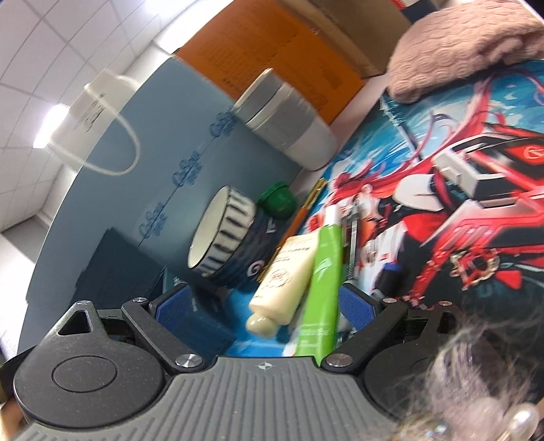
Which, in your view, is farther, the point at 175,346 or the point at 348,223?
the point at 348,223

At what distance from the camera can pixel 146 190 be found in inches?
12.65

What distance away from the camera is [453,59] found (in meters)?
0.175

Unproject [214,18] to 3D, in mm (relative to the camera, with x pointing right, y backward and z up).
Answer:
(-95, -325, 344)

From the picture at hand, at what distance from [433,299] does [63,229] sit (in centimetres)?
43.0

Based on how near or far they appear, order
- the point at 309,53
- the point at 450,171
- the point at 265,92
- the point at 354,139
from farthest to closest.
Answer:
1. the point at 309,53
2. the point at 354,139
3. the point at 265,92
4. the point at 450,171

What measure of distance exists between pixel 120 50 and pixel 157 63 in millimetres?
784

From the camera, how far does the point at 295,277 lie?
215 mm

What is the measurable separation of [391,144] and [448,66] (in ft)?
0.387

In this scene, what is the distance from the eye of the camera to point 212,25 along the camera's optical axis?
1.079ft

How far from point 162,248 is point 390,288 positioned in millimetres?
301

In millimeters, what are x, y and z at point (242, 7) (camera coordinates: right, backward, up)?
(-48, -328, 371)

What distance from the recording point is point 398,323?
2.87 inches

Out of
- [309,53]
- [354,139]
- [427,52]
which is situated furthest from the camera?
[309,53]

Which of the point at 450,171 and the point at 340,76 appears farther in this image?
the point at 340,76

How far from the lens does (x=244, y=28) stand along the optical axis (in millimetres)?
343

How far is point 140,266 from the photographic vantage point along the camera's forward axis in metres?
0.318

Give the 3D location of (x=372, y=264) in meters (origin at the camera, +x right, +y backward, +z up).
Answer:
(0.077, -0.184, -0.034)

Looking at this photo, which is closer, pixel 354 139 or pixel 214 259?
pixel 214 259

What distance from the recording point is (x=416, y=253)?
0.511 feet

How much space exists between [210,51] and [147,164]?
0.700ft

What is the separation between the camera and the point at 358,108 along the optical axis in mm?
371

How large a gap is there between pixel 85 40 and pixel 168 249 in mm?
2816
